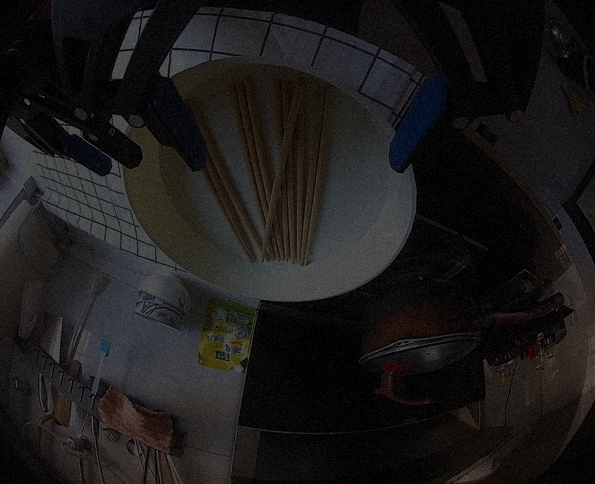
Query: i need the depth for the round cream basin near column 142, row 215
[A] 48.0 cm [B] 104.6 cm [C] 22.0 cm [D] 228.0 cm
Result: [C]
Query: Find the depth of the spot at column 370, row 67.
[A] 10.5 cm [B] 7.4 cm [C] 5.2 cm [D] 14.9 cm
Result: [D]
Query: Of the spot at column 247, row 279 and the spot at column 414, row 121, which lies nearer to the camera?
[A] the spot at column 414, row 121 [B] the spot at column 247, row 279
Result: [A]
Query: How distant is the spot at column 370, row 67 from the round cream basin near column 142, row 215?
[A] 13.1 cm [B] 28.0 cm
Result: [B]
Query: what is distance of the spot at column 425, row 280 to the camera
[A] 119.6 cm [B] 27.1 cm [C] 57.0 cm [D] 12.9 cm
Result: [B]
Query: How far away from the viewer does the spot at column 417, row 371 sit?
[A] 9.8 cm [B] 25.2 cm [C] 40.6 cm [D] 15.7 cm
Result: [B]
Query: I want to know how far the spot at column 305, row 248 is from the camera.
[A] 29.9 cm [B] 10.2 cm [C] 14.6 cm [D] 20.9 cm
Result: [A]
